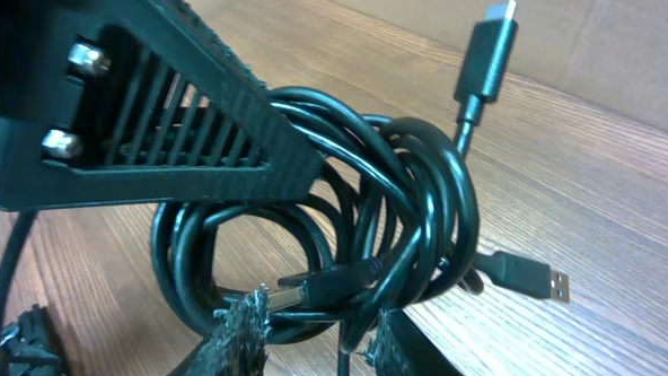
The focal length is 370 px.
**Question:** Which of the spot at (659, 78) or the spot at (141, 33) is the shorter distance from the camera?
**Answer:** the spot at (141, 33)

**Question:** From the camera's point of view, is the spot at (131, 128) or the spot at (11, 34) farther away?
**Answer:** the spot at (131, 128)

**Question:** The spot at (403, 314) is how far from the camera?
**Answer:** 8.3 cm

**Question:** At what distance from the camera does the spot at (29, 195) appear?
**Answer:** 8.3 cm

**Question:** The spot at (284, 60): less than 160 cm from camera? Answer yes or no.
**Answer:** yes

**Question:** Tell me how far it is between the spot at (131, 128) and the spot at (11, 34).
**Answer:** 2.9 cm

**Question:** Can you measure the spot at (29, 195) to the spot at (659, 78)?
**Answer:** 60.6 cm

